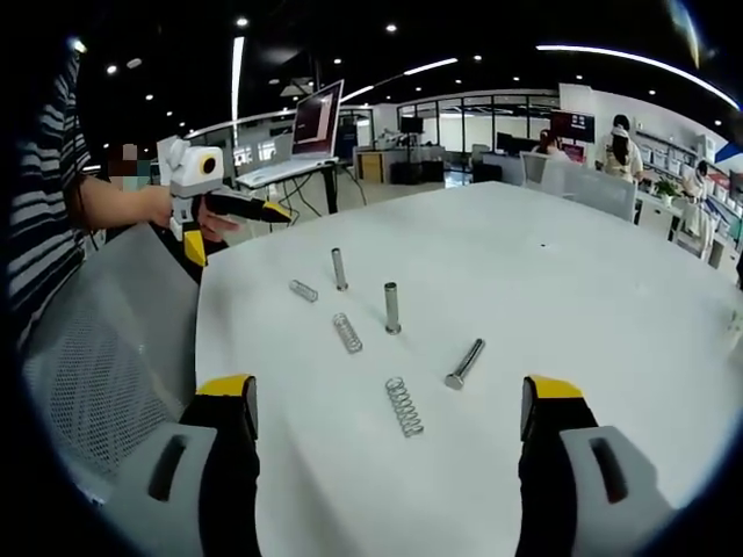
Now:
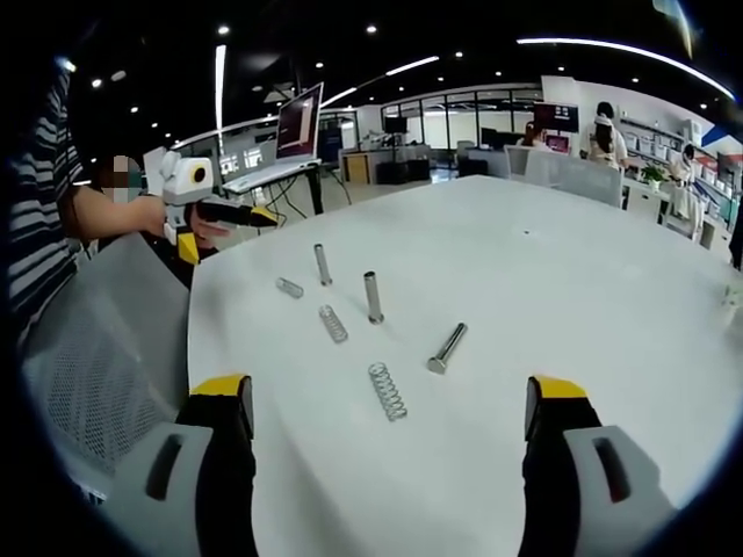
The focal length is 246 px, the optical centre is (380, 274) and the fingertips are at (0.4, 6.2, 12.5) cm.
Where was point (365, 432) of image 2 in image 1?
[377, 445]
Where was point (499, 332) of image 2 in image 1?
[515, 349]
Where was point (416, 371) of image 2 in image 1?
[433, 387]
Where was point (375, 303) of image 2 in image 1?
[394, 313]
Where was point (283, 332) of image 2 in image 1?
[296, 338]
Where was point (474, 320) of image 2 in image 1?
[490, 335]
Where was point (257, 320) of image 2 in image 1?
[267, 323]
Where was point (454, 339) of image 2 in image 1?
[472, 355]
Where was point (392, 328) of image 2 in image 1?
[409, 340]
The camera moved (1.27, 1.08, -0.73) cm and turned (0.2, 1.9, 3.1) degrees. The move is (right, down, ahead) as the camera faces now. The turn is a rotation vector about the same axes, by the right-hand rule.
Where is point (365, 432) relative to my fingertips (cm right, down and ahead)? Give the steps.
Same point in image 1: (377, 445)
Lens distortion: too large to triangulate
Depth by eye ≈ 15.4 cm
Right of the camera ≈ -1.2 cm
Down from the camera ≈ 11.7 cm
Offset = (right, down, depth) − fingertips = (-1.2, 11.7, 15.4) − (0.4, 6.2, 12.5) = (-1.6, 5.5, 2.9) cm
Between the fingers? no
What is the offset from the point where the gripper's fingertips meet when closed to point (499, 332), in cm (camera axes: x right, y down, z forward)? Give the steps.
Same point in image 1: (515, 349)
Lens distortion: too large to triangulate
Depth by eye ≈ 22.4 cm
Right of the camera ≈ 12.1 cm
Down from the camera ≈ 5.9 cm
Offset = (right, down, depth) − fingertips = (12.1, 5.9, 22.4) − (0.4, 6.2, 12.5) = (11.7, -0.3, 9.9) cm
Between the fingers? no
